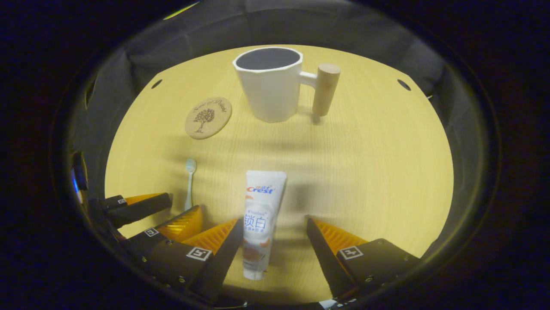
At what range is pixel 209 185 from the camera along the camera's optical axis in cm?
17.5

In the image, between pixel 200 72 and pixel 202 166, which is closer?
pixel 202 166

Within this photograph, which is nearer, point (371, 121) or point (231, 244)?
point (231, 244)

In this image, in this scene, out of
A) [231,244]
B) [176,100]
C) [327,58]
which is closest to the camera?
[231,244]

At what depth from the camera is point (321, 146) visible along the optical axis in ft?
0.603

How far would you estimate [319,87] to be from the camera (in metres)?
0.120

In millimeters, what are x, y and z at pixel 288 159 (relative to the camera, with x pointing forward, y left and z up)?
(181, -17, -2)

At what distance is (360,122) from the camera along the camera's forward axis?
19.2 centimetres

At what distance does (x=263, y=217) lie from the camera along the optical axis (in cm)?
13.9

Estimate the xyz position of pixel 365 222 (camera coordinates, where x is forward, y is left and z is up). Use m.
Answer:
(0.143, -0.125, -0.101)

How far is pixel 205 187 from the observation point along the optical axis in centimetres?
17.4

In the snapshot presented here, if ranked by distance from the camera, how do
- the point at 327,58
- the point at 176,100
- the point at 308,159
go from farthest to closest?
the point at 327,58, the point at 176,100, the point at 308,159

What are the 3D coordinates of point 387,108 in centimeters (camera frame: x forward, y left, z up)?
(19.8, -23.3, 11.8)

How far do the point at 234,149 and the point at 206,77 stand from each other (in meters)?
0.248

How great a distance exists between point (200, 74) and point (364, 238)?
523 millimetres

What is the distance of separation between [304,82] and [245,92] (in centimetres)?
7.2

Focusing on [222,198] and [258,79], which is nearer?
[258,79]

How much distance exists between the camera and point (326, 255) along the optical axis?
0.243 feet

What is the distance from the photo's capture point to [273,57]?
0.139 meters

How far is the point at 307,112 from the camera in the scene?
0.668ft

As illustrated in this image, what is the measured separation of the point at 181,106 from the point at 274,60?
0.219m

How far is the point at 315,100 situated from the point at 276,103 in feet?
0.156

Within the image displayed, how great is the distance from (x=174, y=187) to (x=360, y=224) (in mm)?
290
